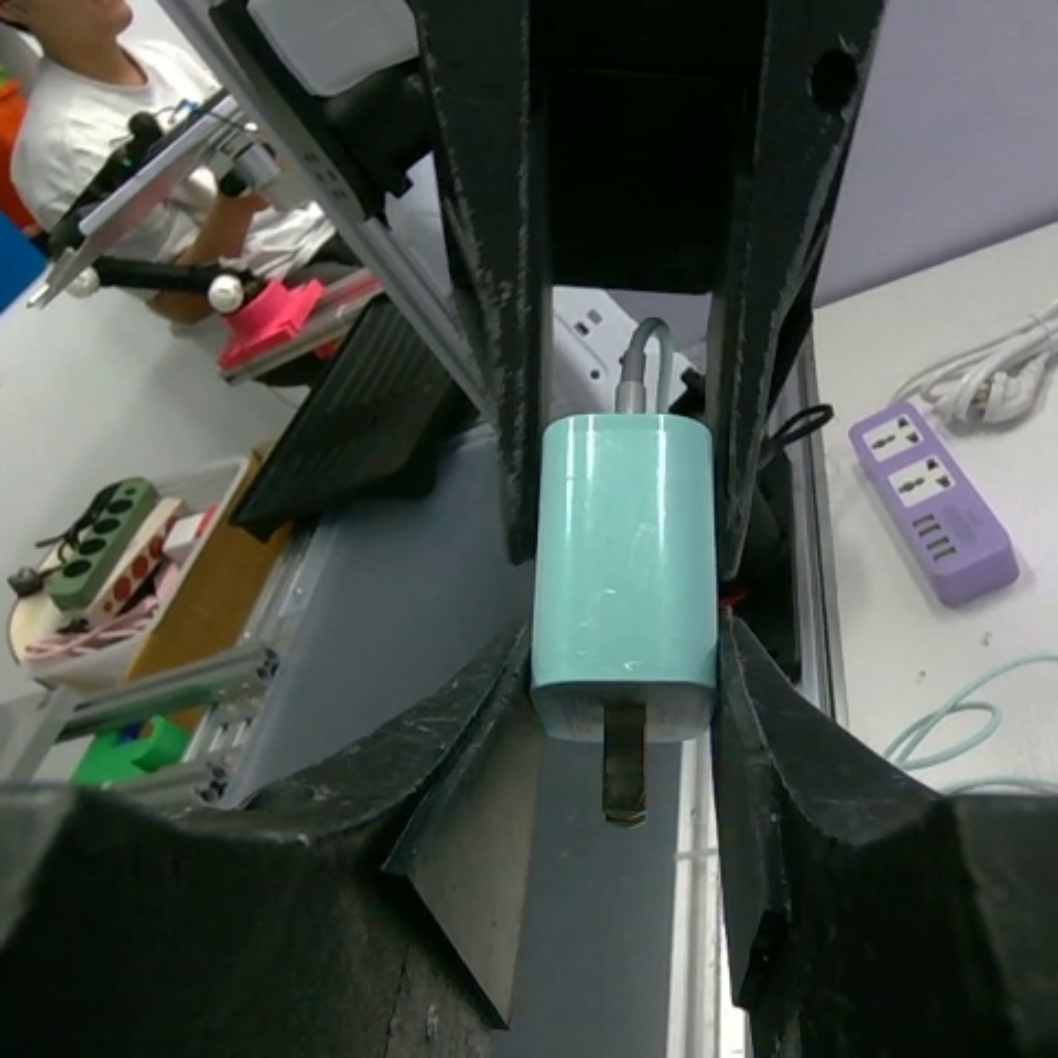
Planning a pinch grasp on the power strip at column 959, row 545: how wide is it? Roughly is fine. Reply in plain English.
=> Just about 5 cm.
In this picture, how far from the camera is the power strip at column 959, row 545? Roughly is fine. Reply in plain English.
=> Depth: 50 cm.
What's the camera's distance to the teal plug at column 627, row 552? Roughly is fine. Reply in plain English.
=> Maybe 12 cm.
